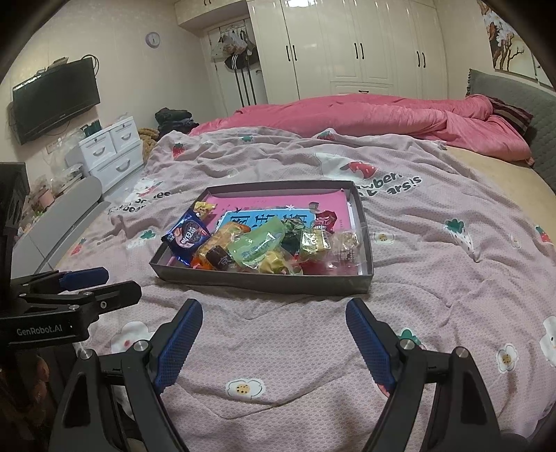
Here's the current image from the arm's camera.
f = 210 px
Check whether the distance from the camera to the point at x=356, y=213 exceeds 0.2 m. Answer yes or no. yes
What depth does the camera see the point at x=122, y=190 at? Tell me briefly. Depth: 1.215 m.
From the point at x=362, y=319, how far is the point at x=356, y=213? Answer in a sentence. The distance is about 0.264 m.
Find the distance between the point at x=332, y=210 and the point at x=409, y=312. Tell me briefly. Straight line: 0.218 m.
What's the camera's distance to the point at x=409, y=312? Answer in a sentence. The depth is 0.186 m.
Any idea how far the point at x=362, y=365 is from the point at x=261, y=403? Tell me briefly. Just about 0.100 m.
